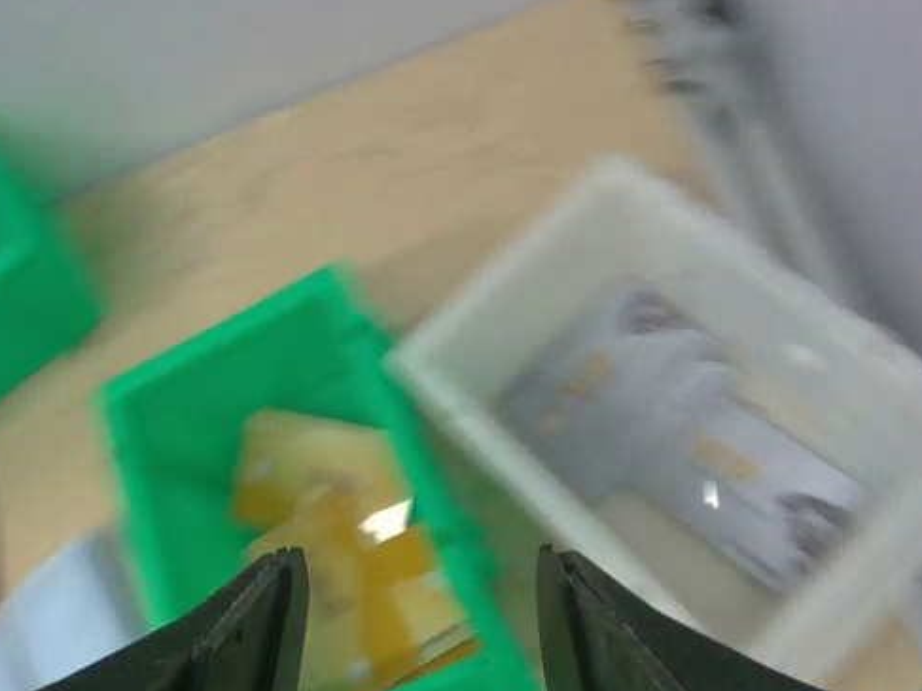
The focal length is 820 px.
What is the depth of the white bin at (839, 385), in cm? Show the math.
Physical size: about 18.6 cm
Opposite edges: (522, 237), (895, 603)
Apparent size = sqrt((895 - 522)^2 + (603 - 237)^2) = 523 px
Depth = focal length * physical size / apparent size = 820 * 18.6 / 523 = 29.2 cm
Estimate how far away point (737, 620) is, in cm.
31.8
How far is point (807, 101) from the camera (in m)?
0.38
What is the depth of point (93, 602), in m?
0.38
